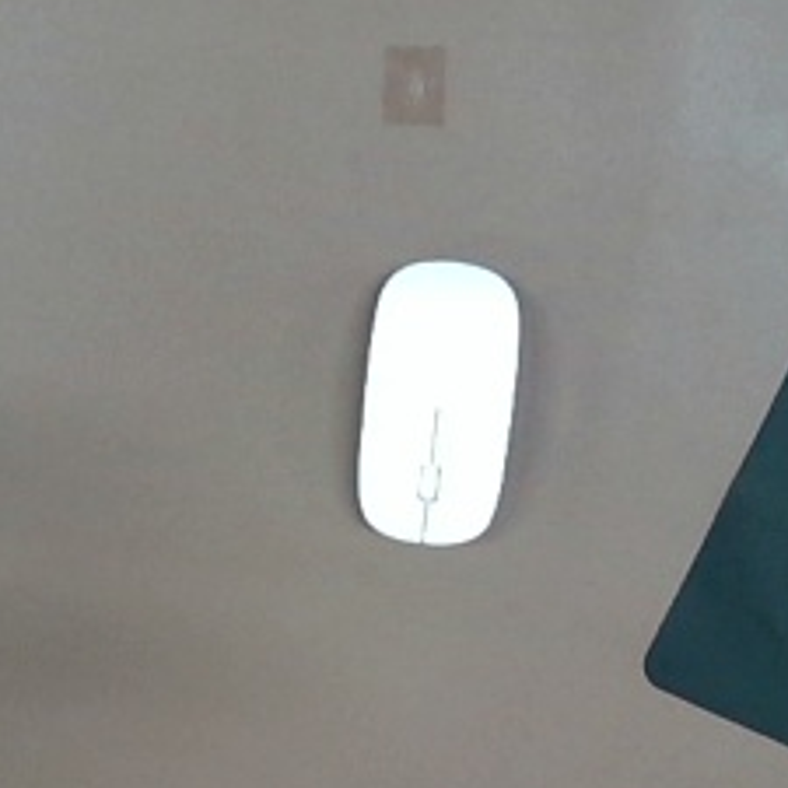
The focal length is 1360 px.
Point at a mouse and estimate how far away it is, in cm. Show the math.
Pixel: (443, 341)
Edge pixels: (424, 545), (453, 259)
Apparent span = √((453 - 424)² + (545 - 259)²) = 287 px
True span ≈ 11.4 cm
Distance from the camera = focal length · true span / apparent span = 1360 · 11.4 / 287 = 54.0 cm
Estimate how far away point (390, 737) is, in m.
0.573
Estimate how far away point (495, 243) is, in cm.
53.8
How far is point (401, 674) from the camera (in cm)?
56.9
